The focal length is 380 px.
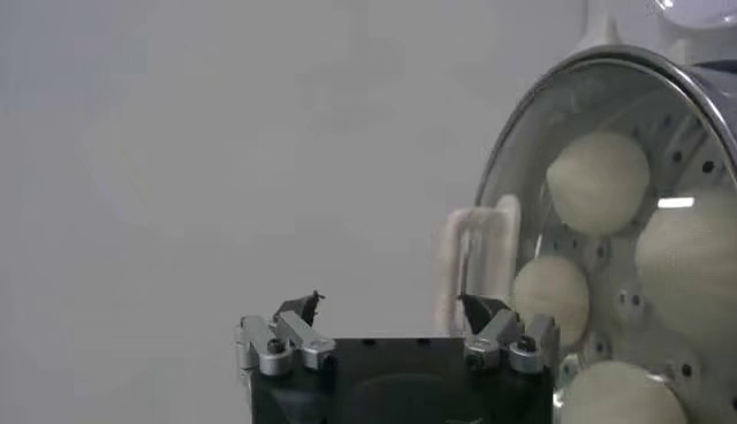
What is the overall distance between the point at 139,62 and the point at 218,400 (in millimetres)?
476

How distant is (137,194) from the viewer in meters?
0.51

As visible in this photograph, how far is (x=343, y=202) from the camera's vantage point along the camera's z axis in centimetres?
54.2

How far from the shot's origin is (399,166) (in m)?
0.55

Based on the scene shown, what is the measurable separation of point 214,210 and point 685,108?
508 millimetres

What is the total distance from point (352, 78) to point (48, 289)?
0.50 metres

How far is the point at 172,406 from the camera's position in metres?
0.51

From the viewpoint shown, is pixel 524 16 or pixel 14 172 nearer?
pixel 14 172

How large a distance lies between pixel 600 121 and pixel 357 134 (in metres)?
0.33

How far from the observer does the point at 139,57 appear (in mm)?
521

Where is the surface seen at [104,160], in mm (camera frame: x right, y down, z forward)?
(-362, -72, 510)

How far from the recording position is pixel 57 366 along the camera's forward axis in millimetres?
491

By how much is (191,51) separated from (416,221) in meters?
0.40

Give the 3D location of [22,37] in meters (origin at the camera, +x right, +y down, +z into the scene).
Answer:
(-0.468, -0.237, 0.506)

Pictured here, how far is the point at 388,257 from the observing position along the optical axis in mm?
546

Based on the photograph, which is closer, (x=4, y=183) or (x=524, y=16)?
(x=4, y=183)

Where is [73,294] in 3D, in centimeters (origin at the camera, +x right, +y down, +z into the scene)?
(-39.5, 10.7, 49.8)

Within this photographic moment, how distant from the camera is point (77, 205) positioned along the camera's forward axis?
50.4 cm

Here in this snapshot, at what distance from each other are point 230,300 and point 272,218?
4.94 inches

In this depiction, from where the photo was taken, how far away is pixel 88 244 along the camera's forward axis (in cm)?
50.3
